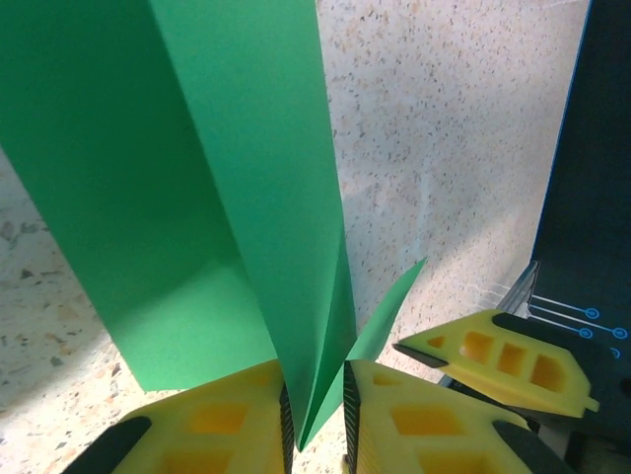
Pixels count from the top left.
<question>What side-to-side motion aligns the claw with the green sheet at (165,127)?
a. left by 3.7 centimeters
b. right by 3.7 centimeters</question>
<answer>a</answer>
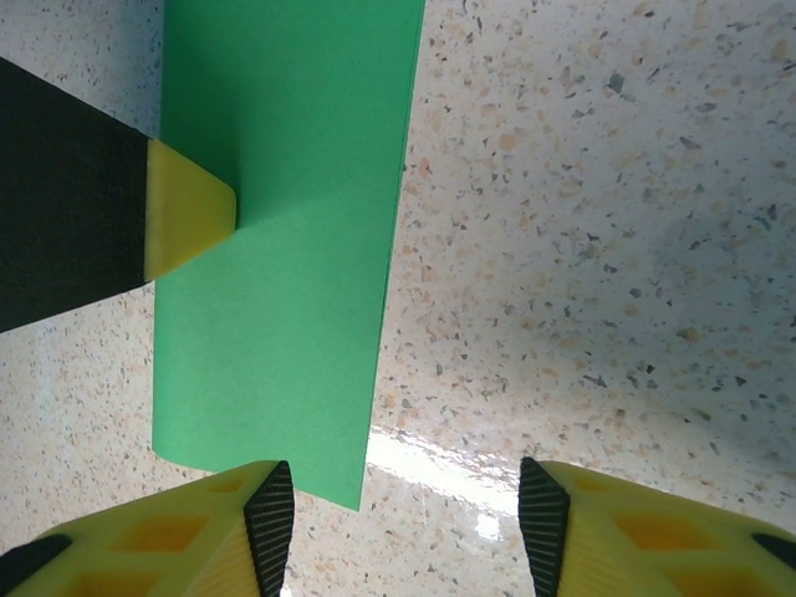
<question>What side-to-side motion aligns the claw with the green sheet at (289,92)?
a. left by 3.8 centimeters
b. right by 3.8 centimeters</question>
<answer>a</answer>
